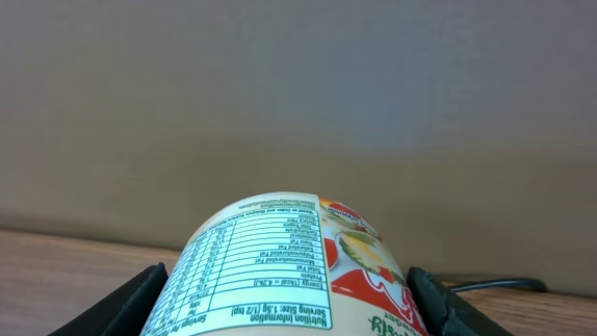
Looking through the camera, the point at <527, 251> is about 23 cm away.
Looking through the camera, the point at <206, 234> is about 8 cm away.
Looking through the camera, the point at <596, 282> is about 23 cm away.
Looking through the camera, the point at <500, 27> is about 14 cm away.
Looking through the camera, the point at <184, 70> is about 19 cm away.
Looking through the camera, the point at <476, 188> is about 20 cm away.
